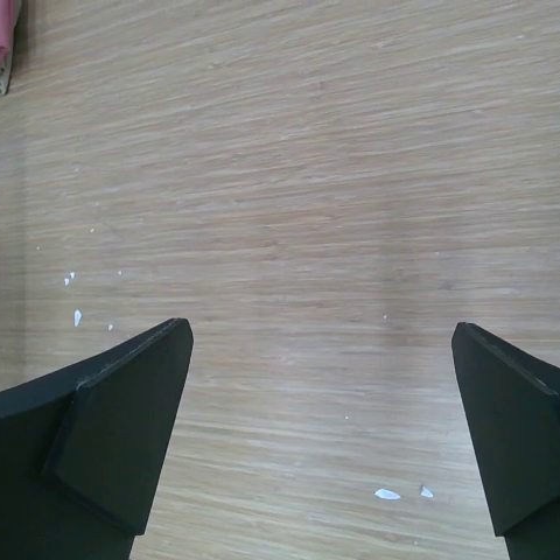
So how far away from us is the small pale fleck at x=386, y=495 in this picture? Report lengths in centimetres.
33.0
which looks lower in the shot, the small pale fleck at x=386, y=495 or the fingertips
the small pale fleck at x=386, y=495
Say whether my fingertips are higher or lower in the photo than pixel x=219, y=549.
higher
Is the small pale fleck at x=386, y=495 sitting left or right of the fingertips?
right
